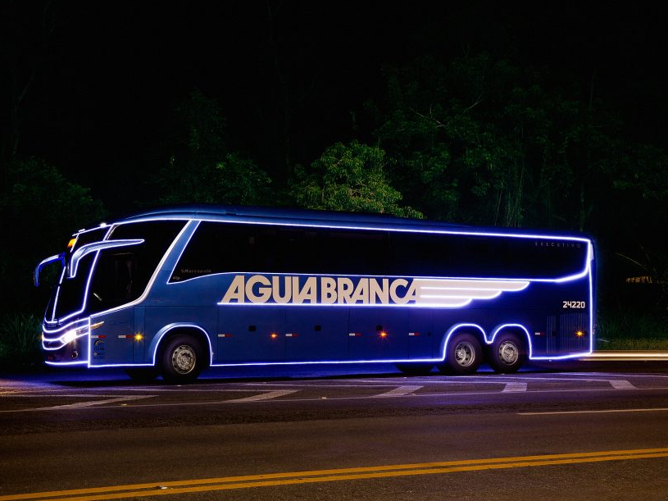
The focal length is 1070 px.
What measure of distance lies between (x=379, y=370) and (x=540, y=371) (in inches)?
148

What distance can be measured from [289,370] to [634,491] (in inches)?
637

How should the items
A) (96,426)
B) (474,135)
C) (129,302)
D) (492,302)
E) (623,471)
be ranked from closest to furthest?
(623,471) < (96,426) < (129,302) < (492,302) < (474,135)

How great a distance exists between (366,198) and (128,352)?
47.9ft

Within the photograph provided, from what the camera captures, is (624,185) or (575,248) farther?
(624,185)

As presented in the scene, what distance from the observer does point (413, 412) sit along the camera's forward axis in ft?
47.4

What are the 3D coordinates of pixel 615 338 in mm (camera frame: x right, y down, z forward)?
(8861, 2765, 33817)

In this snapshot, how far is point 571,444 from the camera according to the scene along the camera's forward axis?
1125 cm

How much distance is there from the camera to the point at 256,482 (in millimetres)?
8949

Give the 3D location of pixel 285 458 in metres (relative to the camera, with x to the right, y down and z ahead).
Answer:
(-0.47, 2.00, 10.26)

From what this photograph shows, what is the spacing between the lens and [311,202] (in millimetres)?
33439

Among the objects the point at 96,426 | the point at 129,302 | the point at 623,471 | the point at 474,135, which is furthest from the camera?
the point at 474,135

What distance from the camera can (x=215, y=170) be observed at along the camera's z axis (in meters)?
35.7

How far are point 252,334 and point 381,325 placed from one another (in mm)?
2995

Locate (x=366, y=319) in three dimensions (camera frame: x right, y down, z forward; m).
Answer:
(0.68, 1.43, 22.15)

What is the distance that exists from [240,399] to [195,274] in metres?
4.49

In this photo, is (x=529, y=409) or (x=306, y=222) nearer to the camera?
(x=529, y=409)

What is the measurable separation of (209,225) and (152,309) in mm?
1939

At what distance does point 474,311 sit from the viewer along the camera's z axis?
77.4ft

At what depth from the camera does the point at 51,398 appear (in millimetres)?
15986

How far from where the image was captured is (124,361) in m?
19.5

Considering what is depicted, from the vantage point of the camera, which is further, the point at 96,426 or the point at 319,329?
the point at 319,329

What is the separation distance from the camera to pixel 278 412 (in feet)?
47.1
